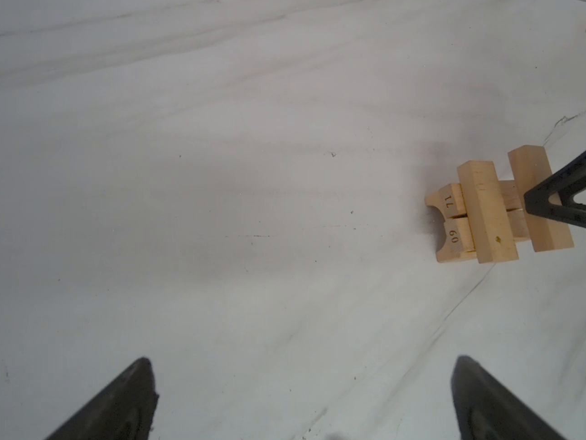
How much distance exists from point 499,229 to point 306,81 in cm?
20.5

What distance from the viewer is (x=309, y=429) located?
0.219 meters

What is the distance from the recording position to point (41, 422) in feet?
0.617

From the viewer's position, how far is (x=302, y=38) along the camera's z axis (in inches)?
11.85

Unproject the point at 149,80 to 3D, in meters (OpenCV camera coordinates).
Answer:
(-0.118, -0.108, 0.252)

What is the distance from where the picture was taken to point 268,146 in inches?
10.36

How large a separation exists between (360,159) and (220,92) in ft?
0.454

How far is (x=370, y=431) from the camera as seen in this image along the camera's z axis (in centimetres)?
22.8

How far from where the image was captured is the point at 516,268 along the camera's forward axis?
0.967 feet

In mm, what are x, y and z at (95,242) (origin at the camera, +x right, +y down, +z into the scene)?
(-134, 13, 216)

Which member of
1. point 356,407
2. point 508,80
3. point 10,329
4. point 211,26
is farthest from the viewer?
point 508,80

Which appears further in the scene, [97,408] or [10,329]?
[10,329]

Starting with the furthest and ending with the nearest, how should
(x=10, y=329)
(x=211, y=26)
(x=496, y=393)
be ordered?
(x=211, y=26), (x=10, y=329), (x=496, y=393)

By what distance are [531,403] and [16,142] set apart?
1.469 feet

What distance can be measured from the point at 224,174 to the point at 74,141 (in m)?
0.108

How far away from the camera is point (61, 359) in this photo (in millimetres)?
197

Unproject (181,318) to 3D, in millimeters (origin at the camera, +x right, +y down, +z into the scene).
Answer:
(-76, 62, 217)

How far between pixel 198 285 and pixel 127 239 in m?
0.058

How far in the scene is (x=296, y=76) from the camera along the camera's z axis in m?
0.288

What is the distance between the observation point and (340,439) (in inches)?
8.74

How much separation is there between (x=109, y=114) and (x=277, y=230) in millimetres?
154

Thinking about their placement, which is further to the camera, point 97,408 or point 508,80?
point 508,80

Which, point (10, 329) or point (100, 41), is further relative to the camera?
point (100, 41)
